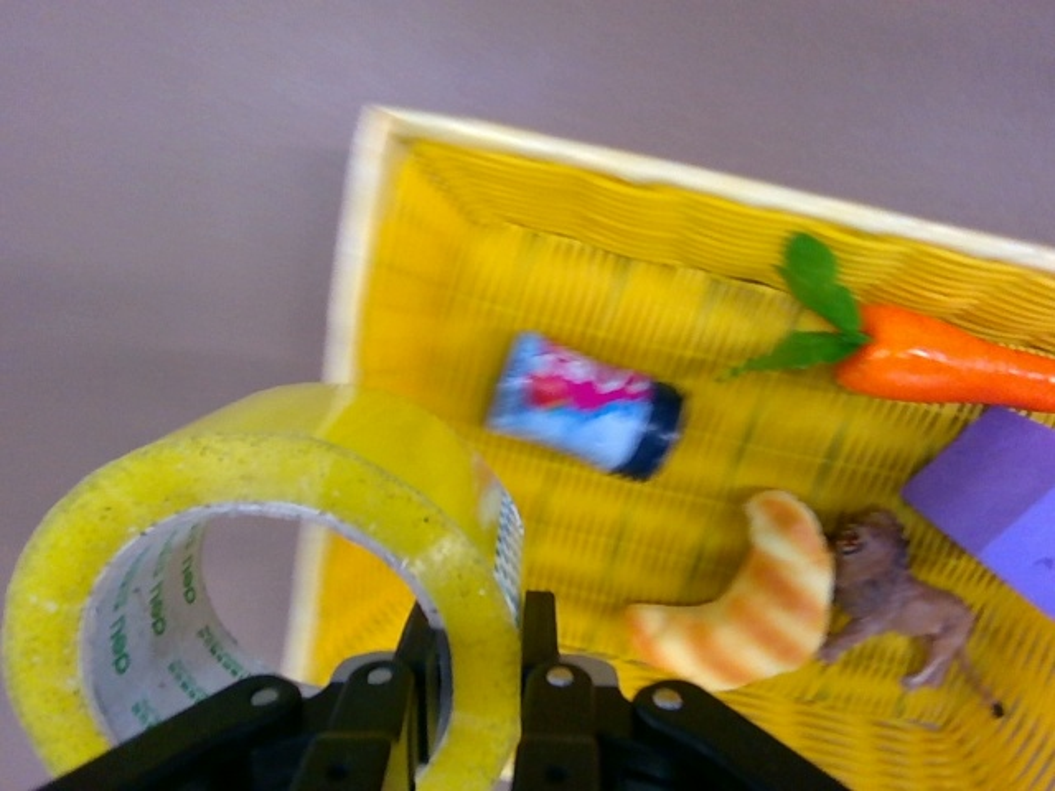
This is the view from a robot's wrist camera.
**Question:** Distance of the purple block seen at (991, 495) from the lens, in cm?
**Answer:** 27.7cm from the camera.

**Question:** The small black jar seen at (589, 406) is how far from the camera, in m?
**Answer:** Roughly 0.268m from the viewpoint.

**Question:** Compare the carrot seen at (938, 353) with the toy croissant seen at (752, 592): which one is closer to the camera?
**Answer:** The carrot is the nearer one.

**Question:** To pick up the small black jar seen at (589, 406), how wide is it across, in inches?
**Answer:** Close to 1.6in.

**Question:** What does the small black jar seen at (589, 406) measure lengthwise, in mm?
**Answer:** About 79mm.

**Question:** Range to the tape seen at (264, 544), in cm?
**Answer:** About 35.2cm from the camera.

